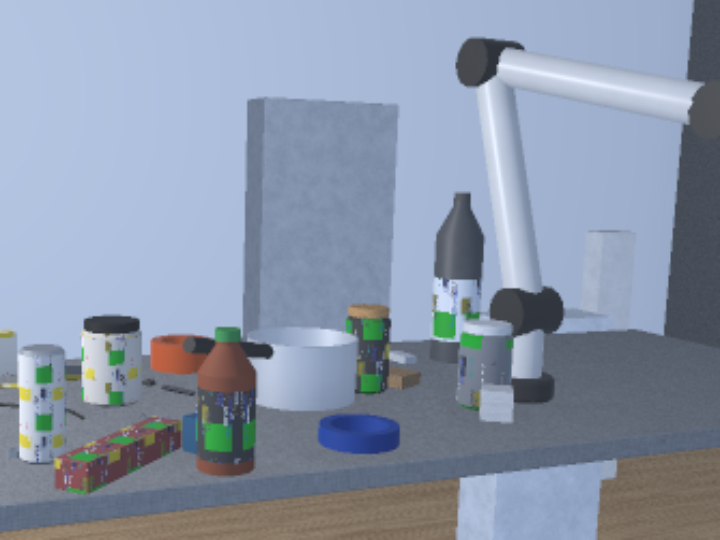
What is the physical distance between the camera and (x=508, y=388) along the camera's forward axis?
137.9 cm

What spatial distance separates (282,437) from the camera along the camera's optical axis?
4.021ft

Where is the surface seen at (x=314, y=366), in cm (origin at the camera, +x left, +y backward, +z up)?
(6.6, -136.1, -14.1)

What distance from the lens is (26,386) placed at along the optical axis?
3.446 ft

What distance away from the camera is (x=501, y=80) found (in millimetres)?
1534

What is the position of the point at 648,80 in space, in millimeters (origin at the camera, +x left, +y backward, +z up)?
(-401, -1390, 263)

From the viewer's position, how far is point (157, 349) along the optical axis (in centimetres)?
158.0

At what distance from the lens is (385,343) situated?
1.49m

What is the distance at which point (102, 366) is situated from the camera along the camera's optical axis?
1320 mm

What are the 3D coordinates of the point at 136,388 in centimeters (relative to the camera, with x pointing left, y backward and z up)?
(32.5, -135.1, -17.3)

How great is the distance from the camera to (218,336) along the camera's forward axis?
106.5 centimetres

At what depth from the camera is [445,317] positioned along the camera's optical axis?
5.773 feet
